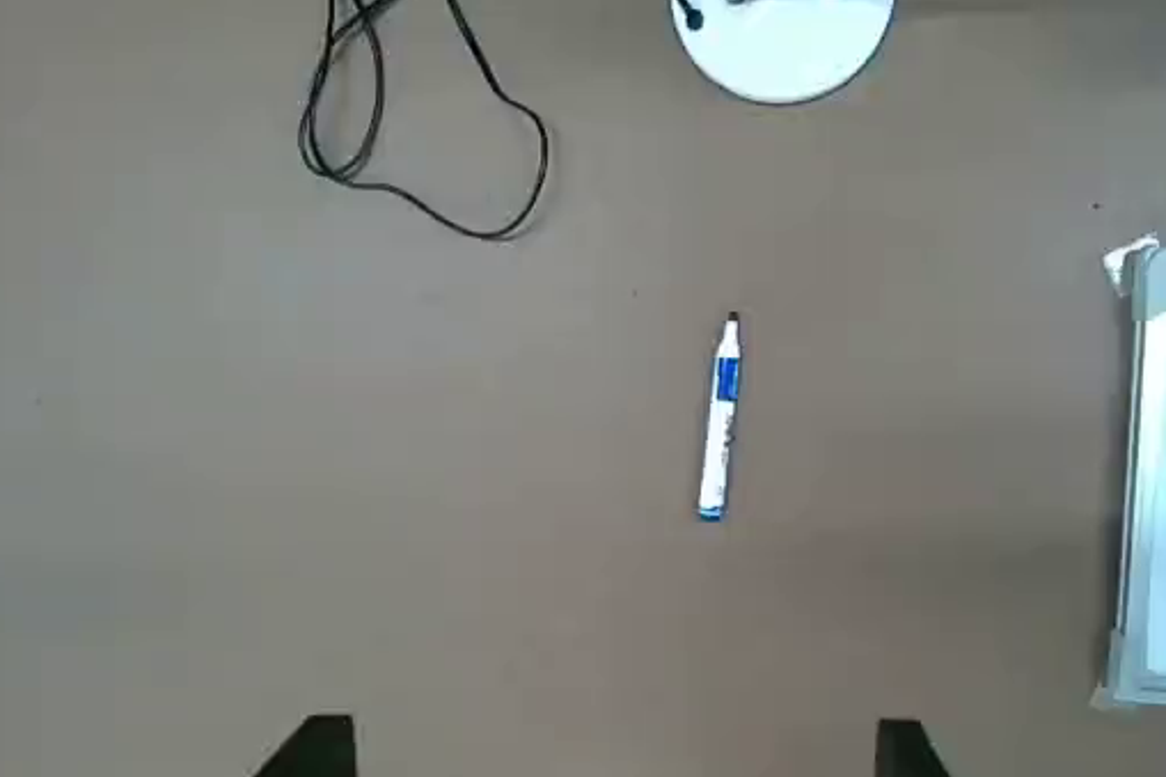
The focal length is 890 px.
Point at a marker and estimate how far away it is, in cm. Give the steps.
Position in the image: (727, 356)
Opposite edges: (710, 520), (733, 312)
Apparent size = sqrt((733 - 710)^2 + (520 - 312)^2) = 209 px
Physical size: about 13.6 cm
Depth = focal length * physical size / apparent size = 890 * 13.6 / 209 = 57.9 cm
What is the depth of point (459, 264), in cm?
58.8
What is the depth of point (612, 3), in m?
0.57
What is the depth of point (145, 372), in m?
0.60
